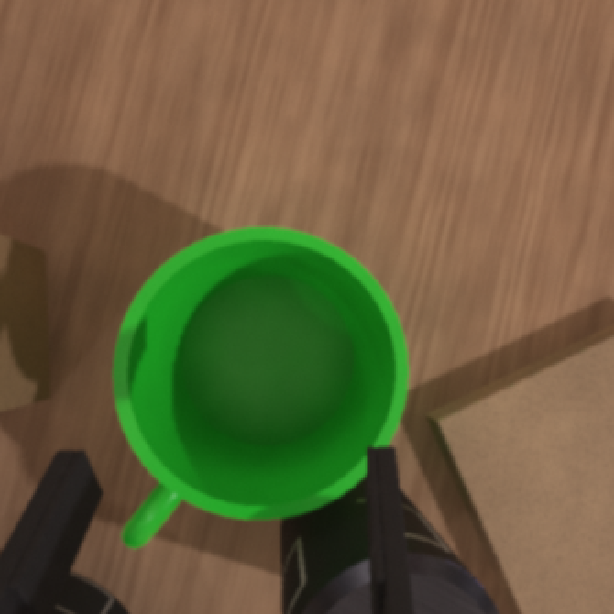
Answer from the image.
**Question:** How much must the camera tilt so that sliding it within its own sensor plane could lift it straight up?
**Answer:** 85 deg.

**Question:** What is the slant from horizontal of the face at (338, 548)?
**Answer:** 90 deg.

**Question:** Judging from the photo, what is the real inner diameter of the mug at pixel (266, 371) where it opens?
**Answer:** 8.6 centimetres.

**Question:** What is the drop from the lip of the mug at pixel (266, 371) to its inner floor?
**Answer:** 9.2 centimetres.

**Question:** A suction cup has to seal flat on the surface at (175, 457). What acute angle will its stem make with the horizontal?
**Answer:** 0 deg.

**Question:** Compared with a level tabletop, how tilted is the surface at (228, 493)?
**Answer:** 89 deg.

